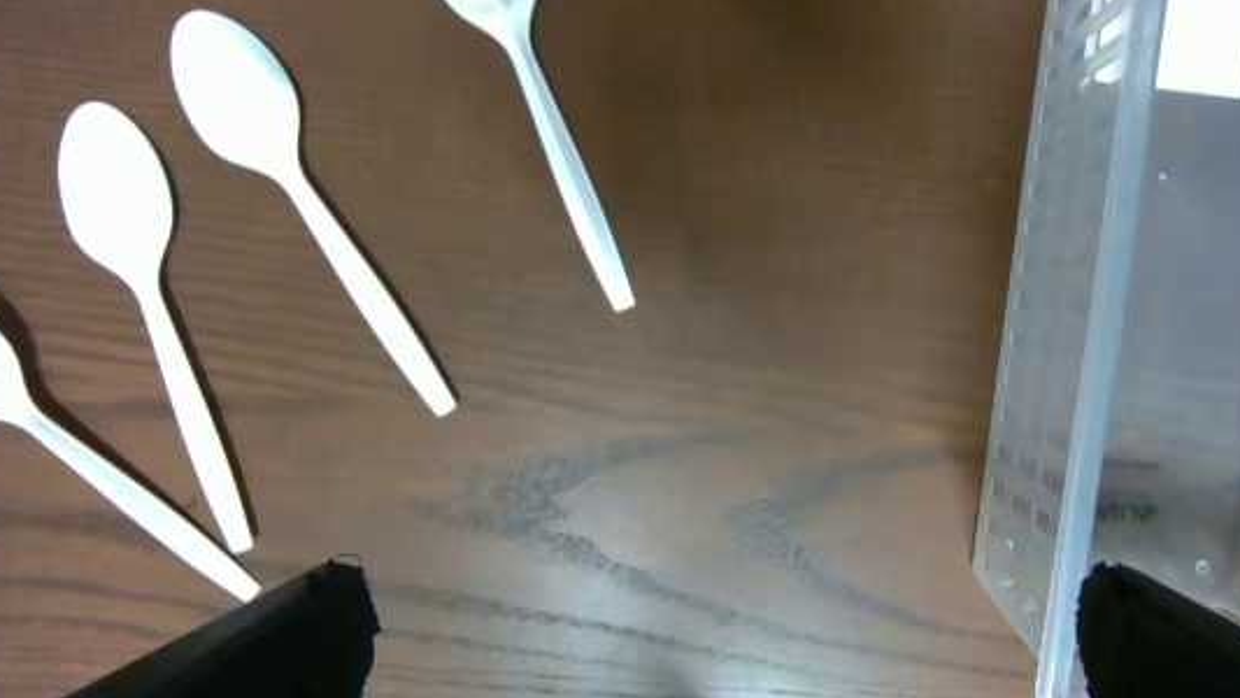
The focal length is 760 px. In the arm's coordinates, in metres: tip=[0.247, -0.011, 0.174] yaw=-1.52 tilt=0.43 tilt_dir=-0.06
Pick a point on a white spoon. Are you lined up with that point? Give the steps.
White spoon: at (1, 403)
Where the gripper would land: (688, 417)
Gap right in the image ≈ -0.245 m
Gap up in the image ≈ 0.005 m
Image right, in the arm's axes = (cos(yaw), sin(yaw)) = (cos(-1.52), sin(-1.52)) = (0.051, -0.999)
Image up, in the arm's axes = (-sin(yaw), cos(yaw)) = (0.999, 0.051)
Move = gap right × image right + gap up × image up = -0.245 × (0.051, -0.999) + 0.005 × (0.999, 0.051) = (-0.007, 0.245) m
Goal = tip + move = (0.247, -0.011) + (-0.007, 0.245) = (0.240, 0.234) m
Distance to move = √((-0.007)² + 0.245²) = 0.245 m
Lined up (within 0.02 m)? 0.245 ≥ 0.02, so no
